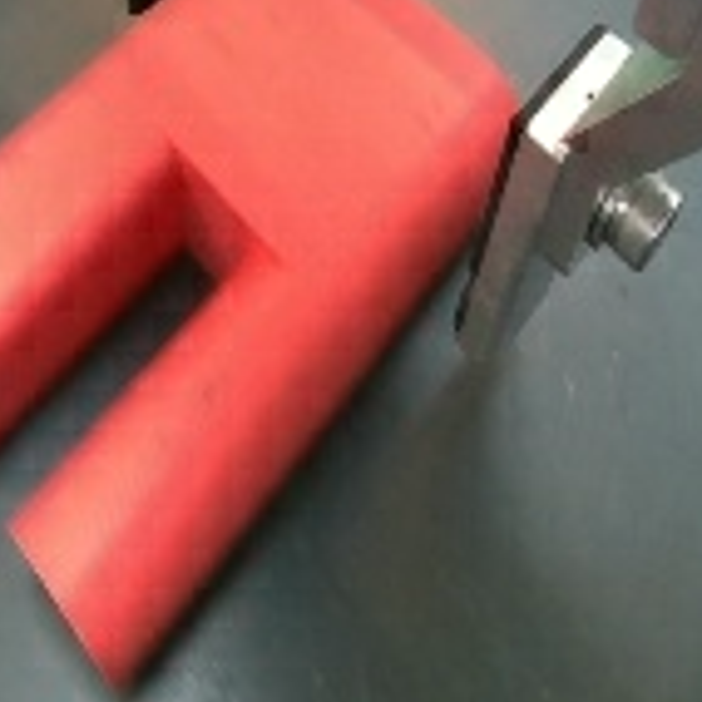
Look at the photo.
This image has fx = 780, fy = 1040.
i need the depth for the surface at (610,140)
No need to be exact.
10 centimetres

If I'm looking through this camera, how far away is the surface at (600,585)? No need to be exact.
13 centimetres

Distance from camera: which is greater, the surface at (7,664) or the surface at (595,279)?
the surface at (595,279)

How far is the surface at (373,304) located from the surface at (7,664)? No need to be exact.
7 centimetres

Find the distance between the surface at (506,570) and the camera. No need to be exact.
13 centimetres

